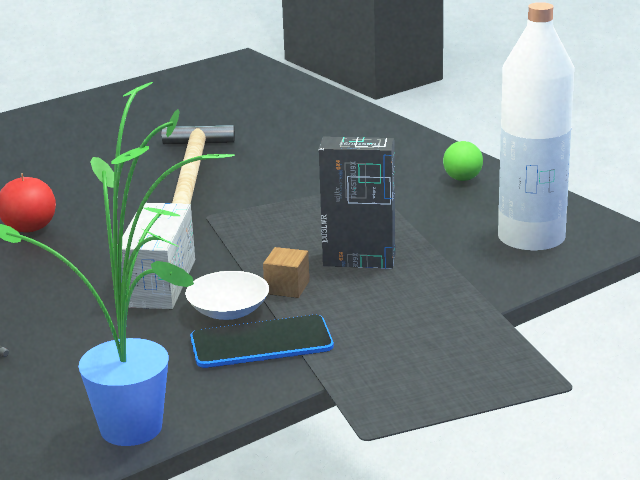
1. Guess how far the hammer at [194, 149] is from the lens. Measure in centimeters. Leave out the unit.
204
2. Where along the depth axis is the phone at [261, 341], counting from the camera? Measure in centimeters. Leave out the unit.
158
3. What distance is the bowl at [227, 294] from the camera at? Measure in centimeters. Leave out the unit.
169
4. Say the depth of the box at [158, 250]. Measure in centimeters. Leave out the unit.
163
